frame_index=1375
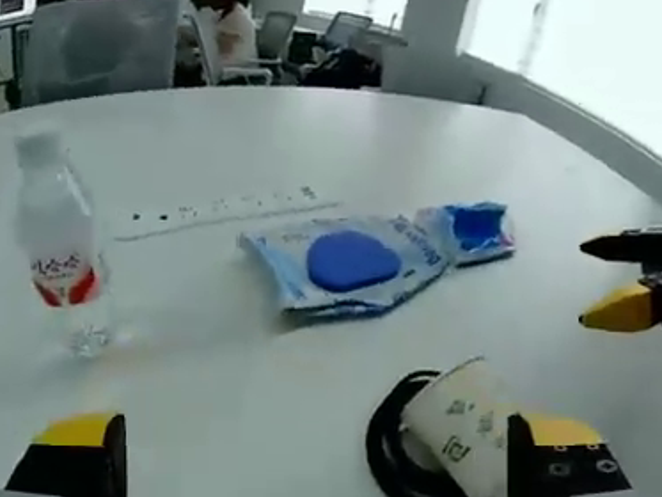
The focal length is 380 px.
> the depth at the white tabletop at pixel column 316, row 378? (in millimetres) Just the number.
287
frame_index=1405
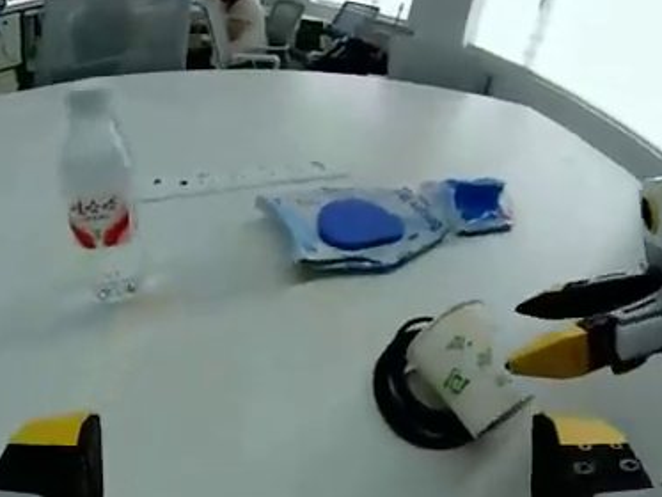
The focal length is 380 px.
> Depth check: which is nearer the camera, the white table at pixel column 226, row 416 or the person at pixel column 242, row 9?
white table
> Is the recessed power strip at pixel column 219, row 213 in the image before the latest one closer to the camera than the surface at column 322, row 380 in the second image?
no
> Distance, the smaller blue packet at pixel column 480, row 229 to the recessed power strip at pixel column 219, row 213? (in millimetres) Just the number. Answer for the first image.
337
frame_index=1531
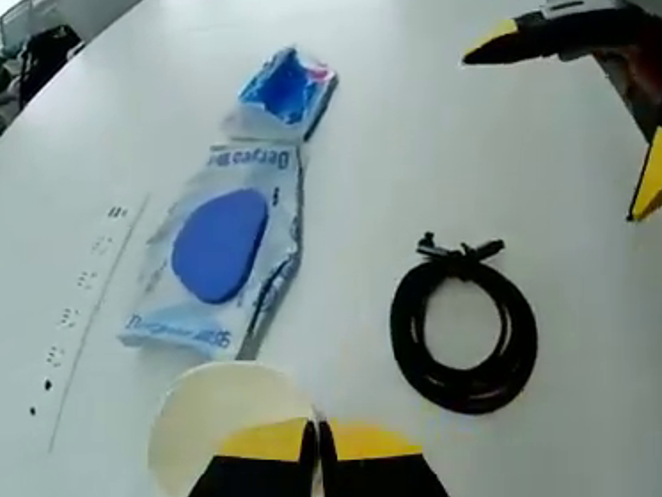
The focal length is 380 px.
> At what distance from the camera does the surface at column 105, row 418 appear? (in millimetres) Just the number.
256
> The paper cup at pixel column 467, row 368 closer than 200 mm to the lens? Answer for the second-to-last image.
no
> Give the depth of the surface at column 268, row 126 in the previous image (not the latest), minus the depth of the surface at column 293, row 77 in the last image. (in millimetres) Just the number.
218
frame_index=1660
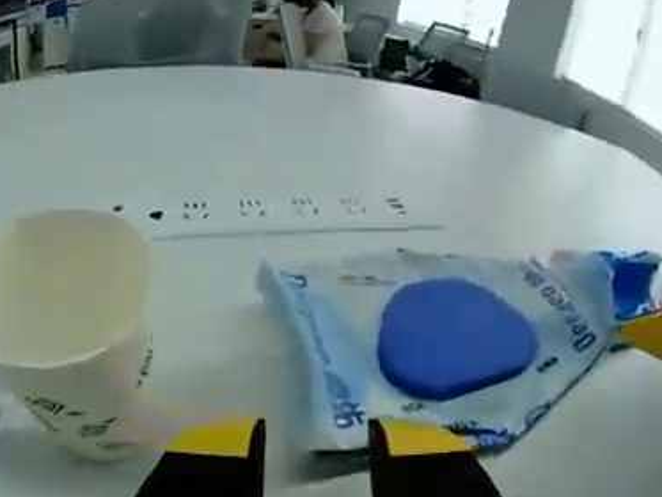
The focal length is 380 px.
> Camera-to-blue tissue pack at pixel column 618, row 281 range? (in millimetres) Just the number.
258
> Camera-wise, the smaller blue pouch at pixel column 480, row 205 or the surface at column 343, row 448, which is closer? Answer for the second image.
surface at column 343, row 448
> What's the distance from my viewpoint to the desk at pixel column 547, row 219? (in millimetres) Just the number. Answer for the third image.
293
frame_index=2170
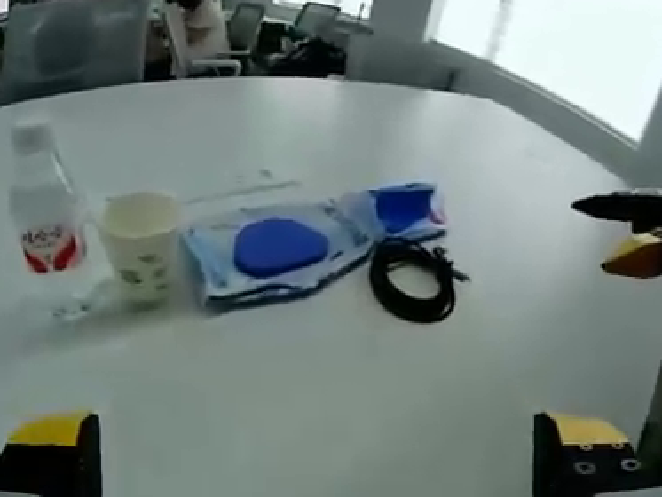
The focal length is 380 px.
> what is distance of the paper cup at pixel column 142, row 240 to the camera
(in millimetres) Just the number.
279
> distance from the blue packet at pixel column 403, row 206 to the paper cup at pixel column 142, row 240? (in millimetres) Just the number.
349
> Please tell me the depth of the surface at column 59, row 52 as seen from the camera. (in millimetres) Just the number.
749
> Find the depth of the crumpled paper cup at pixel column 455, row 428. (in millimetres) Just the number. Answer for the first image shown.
213
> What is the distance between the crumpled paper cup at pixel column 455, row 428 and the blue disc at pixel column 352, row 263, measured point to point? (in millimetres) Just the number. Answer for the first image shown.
206
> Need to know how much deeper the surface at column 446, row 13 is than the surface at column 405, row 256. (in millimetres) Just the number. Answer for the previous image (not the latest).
2840
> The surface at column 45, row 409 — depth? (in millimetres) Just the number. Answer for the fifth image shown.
218
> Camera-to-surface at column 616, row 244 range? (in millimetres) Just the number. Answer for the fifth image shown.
662
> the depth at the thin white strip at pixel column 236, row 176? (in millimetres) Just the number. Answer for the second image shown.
483
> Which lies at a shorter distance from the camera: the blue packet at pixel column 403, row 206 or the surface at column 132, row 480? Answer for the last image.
surface at column 132, row 480
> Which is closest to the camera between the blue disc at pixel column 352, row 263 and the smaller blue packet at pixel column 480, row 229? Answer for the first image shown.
blue disc
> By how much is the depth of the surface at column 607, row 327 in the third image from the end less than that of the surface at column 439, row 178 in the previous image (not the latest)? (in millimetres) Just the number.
183
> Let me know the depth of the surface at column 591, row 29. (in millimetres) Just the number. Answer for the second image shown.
1644
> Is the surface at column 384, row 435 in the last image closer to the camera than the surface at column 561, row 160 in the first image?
yes
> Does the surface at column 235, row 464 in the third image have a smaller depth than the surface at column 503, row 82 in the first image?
yes
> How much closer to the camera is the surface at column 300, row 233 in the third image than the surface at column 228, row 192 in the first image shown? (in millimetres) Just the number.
156
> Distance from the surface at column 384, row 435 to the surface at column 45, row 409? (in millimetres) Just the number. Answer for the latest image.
278
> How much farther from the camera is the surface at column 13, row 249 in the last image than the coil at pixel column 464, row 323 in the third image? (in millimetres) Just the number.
72
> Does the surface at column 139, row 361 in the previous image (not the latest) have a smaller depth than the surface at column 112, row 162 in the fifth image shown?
yes
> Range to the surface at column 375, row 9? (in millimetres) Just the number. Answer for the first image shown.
3185
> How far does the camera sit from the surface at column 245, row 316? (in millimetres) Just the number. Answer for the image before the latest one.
213
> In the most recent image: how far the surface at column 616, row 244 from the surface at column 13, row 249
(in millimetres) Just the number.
1064
